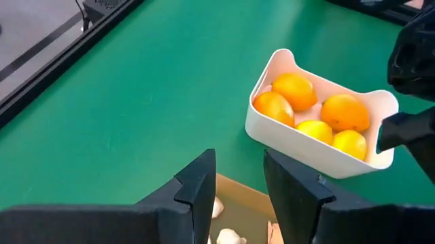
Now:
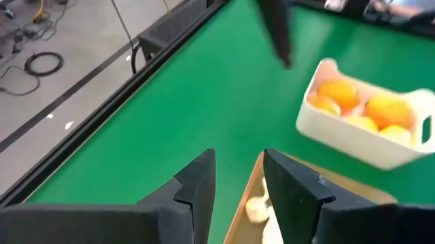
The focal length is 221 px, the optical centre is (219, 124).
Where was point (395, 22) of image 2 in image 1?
[365, 1]
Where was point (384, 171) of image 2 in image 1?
[335, 179]
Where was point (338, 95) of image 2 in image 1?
[292, 92]
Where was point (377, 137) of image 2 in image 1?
[327, 150]
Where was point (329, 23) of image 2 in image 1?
[295, 0]
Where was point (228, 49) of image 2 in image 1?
[175, 29]
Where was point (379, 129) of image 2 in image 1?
[334, 132]
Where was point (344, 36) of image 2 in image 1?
[309, 18]
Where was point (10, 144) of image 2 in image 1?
out of view
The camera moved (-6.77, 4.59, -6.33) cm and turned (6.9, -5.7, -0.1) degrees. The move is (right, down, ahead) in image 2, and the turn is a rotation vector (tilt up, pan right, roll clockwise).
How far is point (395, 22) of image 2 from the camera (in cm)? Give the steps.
In image 1: (365, 1)
Lens distortion: small
With the camera's turn undone = (365, 1) rotated by (-6.9, 5.7, 0.1) degrees = (389, 27)
Parallax in x = 389 - 395 = -6 px, too small to triangulate
Estimated depth: about 60.3 cm
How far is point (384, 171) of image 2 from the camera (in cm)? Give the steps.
In image 1: (335, 179)
Lens distortion: small
With the camera's turn undone = (335, 179) rotated by (-6.9, 5.7, 0.1) degrees = (370, 213)
Parallax in y = 213 - 171 = 42 px
Pixels from centre = 213 - 124 = 89 px
Depth = (focal length * move down - pixels from centre * move ahead) / parallax = (221 * 4.59 - 89 * (-6.33)) / 42 = (1014.39 - (-563.37)) / 42 = 1577.76 / 42 = 37.6 cm
